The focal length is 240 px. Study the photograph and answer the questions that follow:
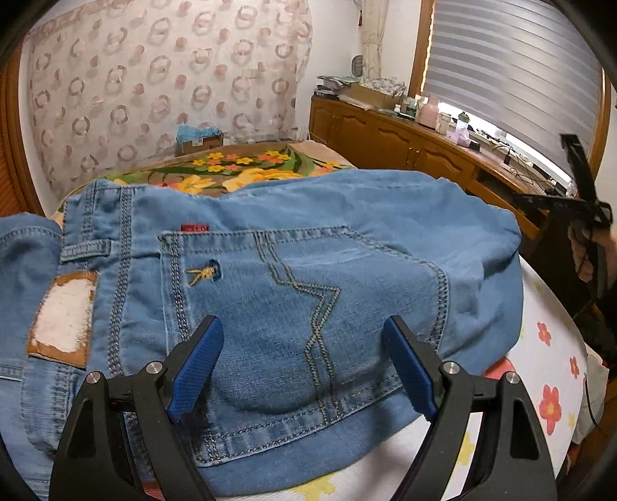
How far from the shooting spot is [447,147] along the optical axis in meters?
0.98

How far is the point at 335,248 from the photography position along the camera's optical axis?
16.5cm

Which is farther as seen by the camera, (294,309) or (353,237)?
(353,237)

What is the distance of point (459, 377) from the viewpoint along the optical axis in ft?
0.20

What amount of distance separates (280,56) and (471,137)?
1487 millimetres

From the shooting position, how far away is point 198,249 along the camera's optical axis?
0.14 metres

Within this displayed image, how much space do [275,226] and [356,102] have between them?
1.69 metres

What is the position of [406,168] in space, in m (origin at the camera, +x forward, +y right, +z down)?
(1.250, 0.616, -0.541)

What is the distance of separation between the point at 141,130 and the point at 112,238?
5.586 feet

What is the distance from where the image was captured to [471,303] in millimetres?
133

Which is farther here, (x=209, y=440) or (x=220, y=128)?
(x=220, y=128)

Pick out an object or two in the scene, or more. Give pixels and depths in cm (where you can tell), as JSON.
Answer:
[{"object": "back pocket", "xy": [309, 308], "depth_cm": 12.4}, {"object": "flowered blanket", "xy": [247, 170], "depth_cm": 85.3}, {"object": "patterned curtain", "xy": [170, 77], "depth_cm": 107.3}, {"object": "small red tag", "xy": [195, 227], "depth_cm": 15.4}, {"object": "jeans", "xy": [293, 270], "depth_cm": 14.1}, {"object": "white flowered cloth", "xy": [548, 347]}]

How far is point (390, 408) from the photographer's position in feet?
0.36

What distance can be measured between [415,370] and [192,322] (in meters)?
0.11

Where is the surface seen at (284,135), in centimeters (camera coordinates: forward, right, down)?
(178.4, -15.3, -102.0)

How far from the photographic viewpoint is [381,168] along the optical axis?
1.41m

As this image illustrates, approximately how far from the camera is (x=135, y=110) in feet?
3.56

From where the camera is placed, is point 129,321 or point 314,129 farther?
point 314,129
